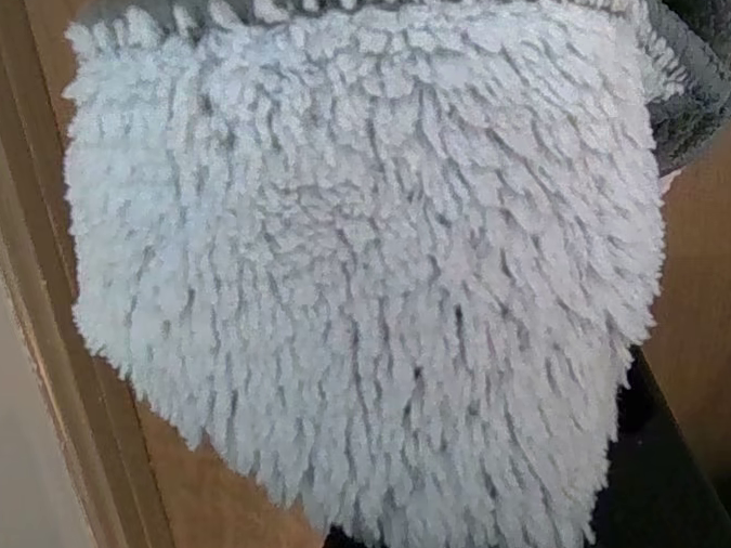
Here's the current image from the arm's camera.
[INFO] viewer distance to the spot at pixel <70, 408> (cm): 51.6
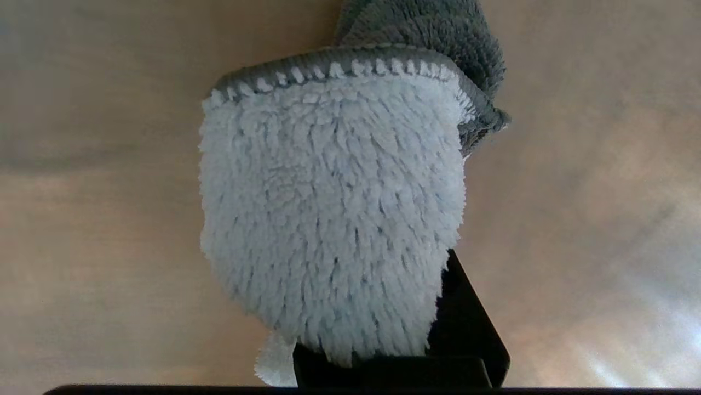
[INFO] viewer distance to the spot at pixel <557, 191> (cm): 23.3
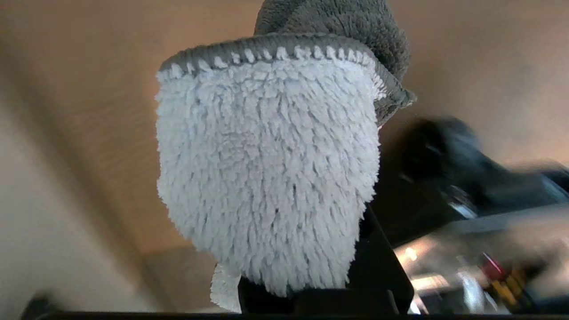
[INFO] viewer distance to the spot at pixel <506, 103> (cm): 51.7
